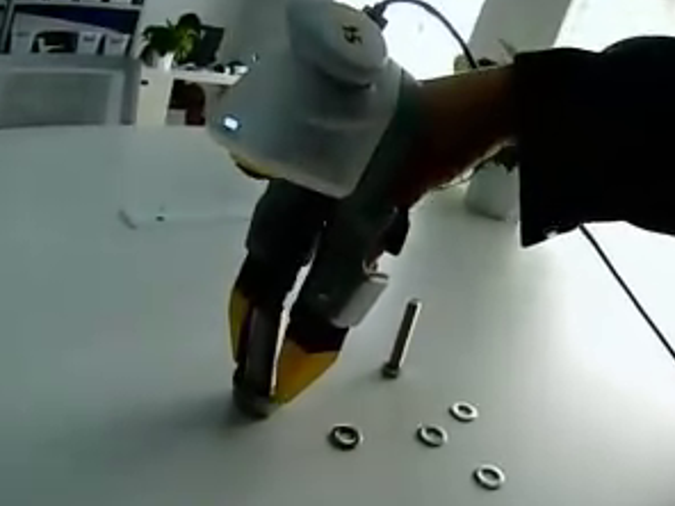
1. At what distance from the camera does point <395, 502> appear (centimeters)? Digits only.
23.4
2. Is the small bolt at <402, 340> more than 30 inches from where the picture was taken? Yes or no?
No
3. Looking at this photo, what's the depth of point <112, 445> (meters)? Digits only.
0.228
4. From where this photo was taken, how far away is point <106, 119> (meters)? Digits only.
1.037
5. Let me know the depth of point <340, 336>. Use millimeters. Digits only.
249
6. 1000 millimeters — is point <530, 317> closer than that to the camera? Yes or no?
Yes
